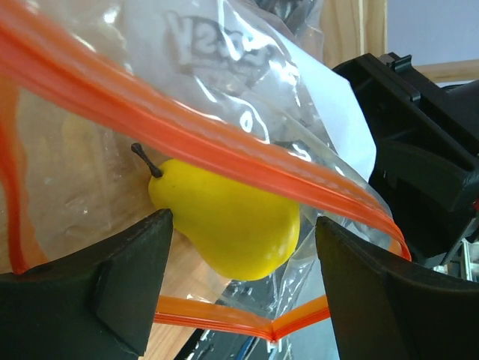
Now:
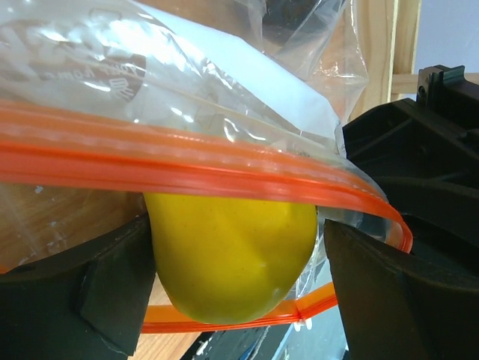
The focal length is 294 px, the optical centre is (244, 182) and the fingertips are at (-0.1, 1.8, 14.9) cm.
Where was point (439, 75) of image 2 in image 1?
[392, 65]
